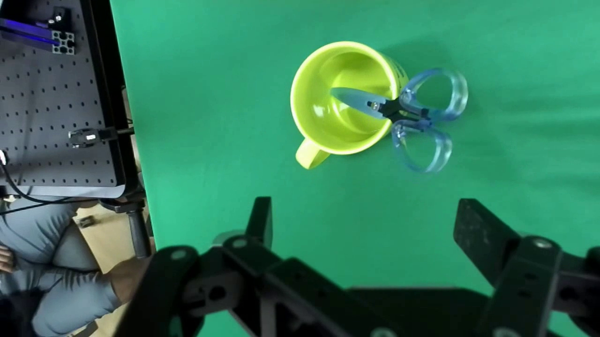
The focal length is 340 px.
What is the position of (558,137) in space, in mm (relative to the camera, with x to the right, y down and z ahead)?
(220, -28, 296)

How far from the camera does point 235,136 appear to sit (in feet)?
1.405

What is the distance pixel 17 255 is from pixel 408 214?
135.1 centimetres

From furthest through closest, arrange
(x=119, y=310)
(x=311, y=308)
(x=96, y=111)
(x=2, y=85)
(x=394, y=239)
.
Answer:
(x=119, y=310), (x=2, y=85), (x=96, y=111), (x=394, y=239), (x=311, y=308)

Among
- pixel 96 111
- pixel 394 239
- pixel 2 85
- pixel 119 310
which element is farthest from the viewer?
pixel 119 310

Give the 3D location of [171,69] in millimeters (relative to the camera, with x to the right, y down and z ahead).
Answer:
(-169, -131, 445)

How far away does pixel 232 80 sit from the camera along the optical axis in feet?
1.350

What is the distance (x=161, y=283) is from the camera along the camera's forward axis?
0.309 ft

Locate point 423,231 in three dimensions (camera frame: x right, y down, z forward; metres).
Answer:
(0.126, 0.064, 0.359)

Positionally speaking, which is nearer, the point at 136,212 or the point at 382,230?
the point at 382,230

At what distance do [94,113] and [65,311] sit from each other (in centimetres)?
90.0

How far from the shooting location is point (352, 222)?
0.389m

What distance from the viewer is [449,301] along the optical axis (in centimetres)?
9.1

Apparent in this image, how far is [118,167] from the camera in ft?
1.737

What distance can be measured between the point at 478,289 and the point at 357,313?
1.090ft

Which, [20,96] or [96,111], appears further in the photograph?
[20,96]

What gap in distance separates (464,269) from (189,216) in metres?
0.356

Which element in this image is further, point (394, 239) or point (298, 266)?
point (394, 239)

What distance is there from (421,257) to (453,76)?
23.6cm

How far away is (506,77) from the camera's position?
301 millimetres

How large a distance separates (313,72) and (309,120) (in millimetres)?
42

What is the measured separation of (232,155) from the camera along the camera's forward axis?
1.429ft

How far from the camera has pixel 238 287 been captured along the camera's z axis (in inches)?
4.51
